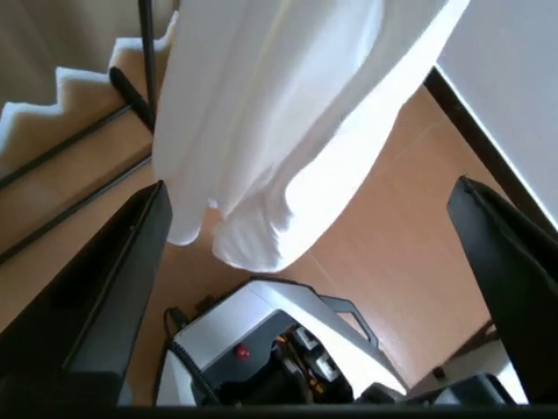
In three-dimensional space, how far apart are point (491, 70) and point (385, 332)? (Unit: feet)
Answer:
They're about 3.2 feet apart.
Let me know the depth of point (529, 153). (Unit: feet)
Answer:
I'd estimate 4.6 feet.
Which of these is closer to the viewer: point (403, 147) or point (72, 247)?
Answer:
Point (72, 247), it seems.
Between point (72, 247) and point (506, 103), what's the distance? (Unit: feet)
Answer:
Roughly 4.9 feet.
